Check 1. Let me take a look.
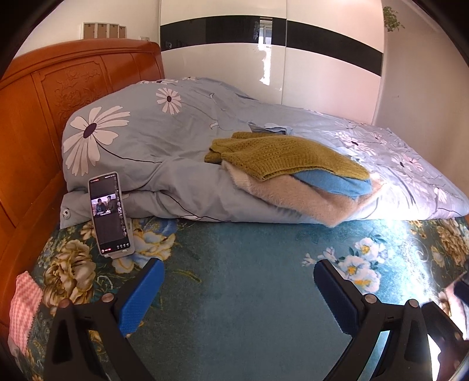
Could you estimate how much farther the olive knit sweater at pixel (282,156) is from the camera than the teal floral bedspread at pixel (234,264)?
52 mm.

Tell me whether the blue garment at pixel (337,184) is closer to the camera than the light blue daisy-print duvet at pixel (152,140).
Yes.

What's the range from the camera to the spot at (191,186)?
347 mm.

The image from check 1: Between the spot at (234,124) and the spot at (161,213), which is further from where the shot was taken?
The spot at (234,124).

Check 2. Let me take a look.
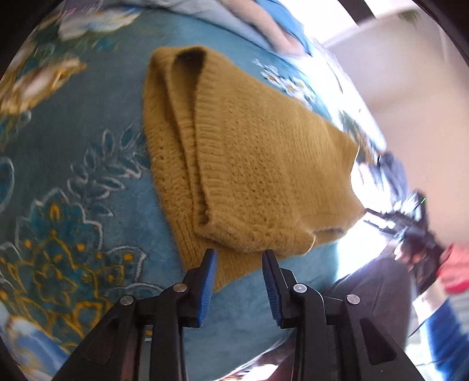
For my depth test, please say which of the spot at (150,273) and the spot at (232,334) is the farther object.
The spot at (232,334).

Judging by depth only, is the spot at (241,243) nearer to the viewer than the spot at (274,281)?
No.

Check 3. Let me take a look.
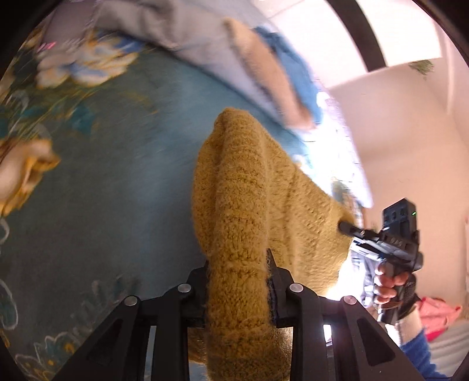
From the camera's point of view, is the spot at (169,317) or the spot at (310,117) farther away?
The spot at (310,117).

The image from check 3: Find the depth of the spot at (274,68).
311 mm.

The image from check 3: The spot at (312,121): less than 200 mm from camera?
No.

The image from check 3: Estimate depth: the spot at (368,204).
1103 mm.

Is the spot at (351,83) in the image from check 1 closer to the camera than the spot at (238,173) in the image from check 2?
No.

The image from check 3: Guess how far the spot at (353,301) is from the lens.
64 mm.

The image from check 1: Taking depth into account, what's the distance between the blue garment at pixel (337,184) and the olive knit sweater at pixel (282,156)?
135 mm.

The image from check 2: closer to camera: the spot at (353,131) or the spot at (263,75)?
The spot at (263,75).

